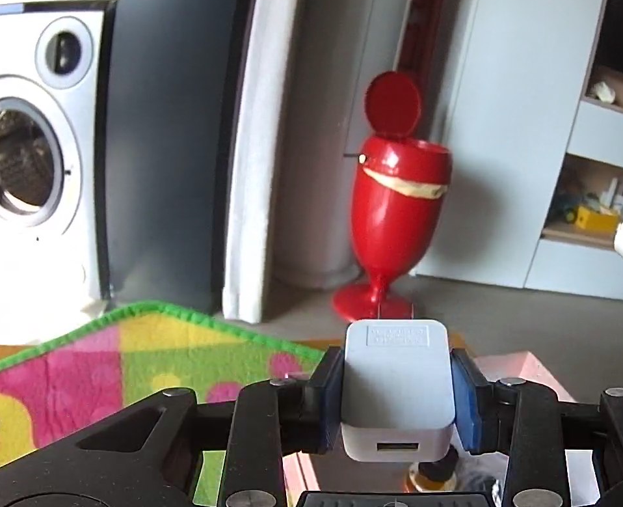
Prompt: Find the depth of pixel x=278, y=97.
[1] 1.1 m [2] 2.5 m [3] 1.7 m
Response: [1]

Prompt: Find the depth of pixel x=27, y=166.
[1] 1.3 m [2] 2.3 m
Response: [1]

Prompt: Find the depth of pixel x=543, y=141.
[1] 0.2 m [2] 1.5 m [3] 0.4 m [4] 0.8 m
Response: [2]

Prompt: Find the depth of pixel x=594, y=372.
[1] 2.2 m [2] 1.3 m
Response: [2]

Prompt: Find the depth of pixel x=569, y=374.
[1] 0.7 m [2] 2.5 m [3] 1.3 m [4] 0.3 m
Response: [3]

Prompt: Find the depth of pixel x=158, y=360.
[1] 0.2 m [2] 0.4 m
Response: [2]

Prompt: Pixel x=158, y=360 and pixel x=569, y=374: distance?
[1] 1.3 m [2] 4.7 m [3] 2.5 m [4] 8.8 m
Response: [1]

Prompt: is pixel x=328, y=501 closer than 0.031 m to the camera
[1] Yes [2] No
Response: [2]

